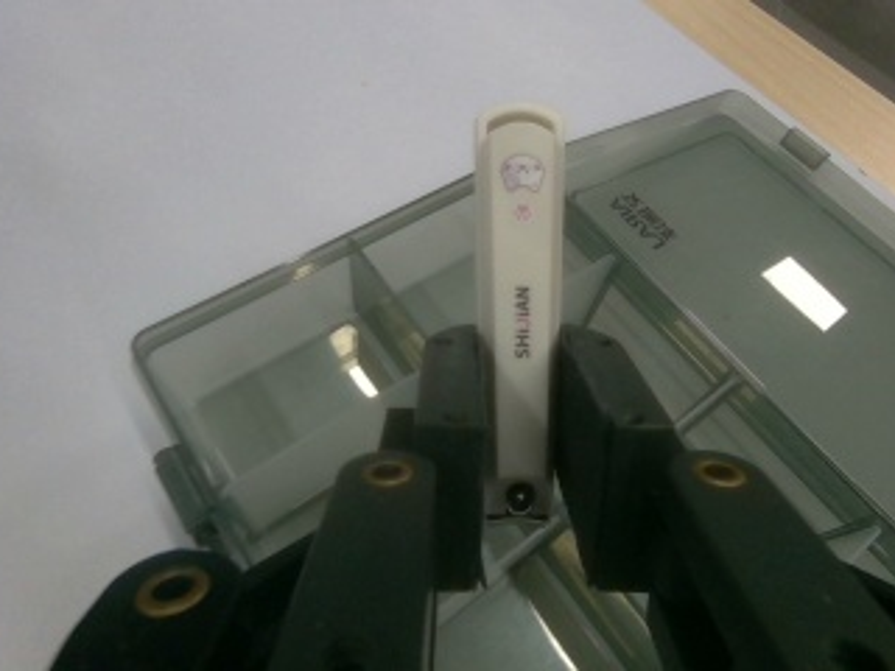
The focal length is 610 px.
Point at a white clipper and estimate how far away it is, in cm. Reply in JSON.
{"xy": [521, 132], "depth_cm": 8.3}
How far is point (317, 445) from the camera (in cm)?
14.5
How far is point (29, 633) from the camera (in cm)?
15.2
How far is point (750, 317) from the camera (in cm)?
22.4
